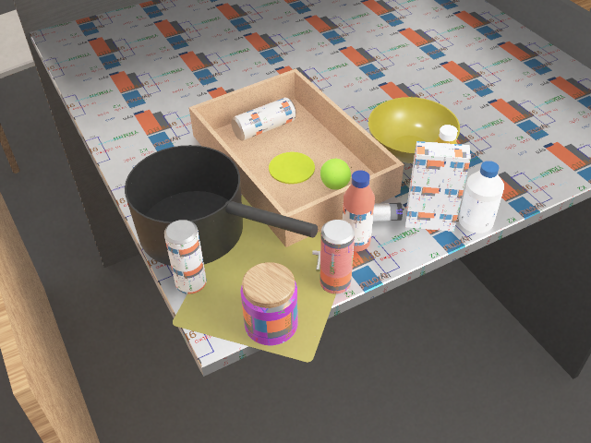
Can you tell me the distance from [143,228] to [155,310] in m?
1.20

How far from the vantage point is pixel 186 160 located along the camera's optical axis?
4.111ft

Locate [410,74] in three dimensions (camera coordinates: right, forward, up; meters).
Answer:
(0.272, 1.584, 0.348)

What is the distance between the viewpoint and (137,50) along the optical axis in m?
1.67

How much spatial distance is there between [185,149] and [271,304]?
39.5cm

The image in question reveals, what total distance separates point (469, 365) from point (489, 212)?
1.06m

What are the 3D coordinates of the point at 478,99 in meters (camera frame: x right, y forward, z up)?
(0.414, 1.512, 0.276)

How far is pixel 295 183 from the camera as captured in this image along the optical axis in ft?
4.33

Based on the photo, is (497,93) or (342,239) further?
(497,93)

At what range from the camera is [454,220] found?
1.21m

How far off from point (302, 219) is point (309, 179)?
0.17 m

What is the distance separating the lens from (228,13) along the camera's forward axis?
5.888 feet

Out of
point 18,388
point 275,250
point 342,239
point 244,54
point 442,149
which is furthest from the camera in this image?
point 244,54

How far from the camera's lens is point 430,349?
7.087 ft

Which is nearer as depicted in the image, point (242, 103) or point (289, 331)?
point (289, 331)

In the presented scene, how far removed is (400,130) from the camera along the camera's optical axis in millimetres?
1426

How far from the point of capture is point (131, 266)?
2.42m
